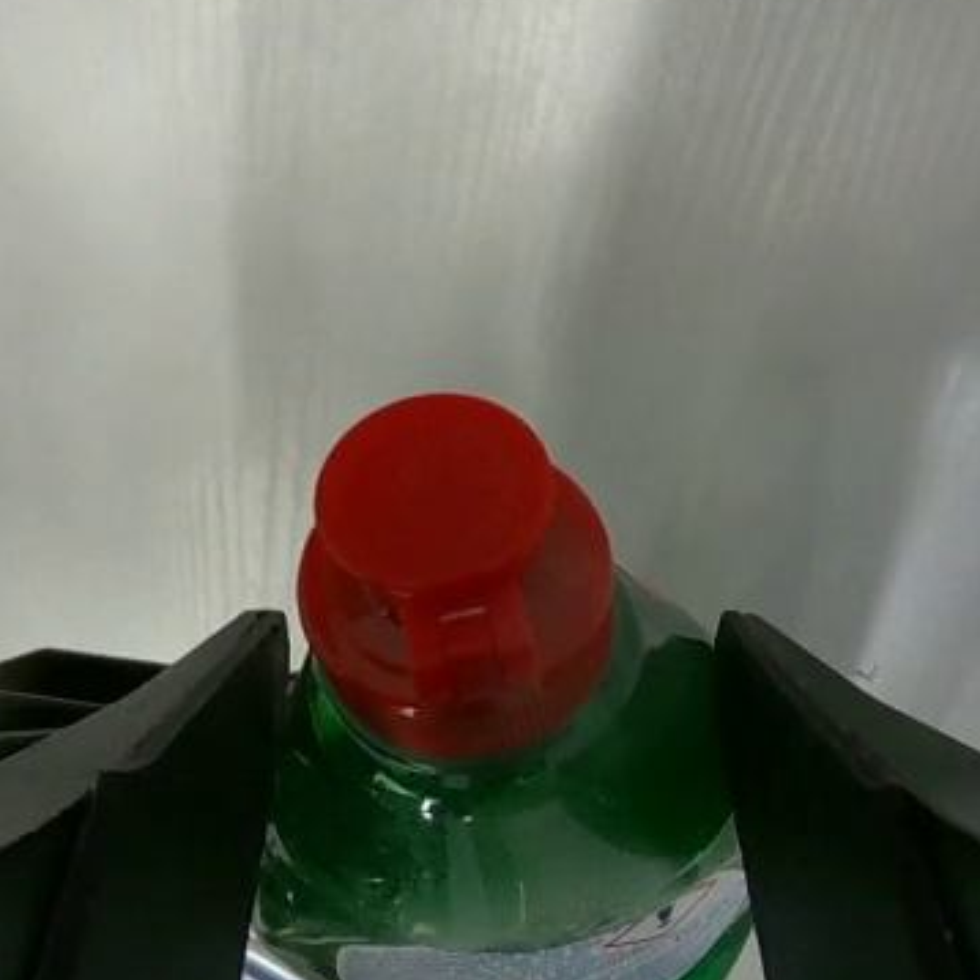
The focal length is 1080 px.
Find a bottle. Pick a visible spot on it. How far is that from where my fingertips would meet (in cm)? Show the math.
Where the fingertips would meet: at (499, 636), depth ~ 14.9 cm
Bottle: at (505, 874), depth ~ 12.0 cm
Ahead = object depth - fingertip depth = 12.0 - 14.9 = -2.9 cm
Right of the fingertips ~ 0.1 cm
Down from the fingertips ~ 2.3 cm
Total distance = sqrt(ahead**2 + right**2 + down**2) = sqrt((-2.9)**2 + 0.1**2 + 2.3**2) = 3.7 cm
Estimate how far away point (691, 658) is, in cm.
13.8
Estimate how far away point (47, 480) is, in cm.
31.0
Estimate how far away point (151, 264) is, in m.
0.246
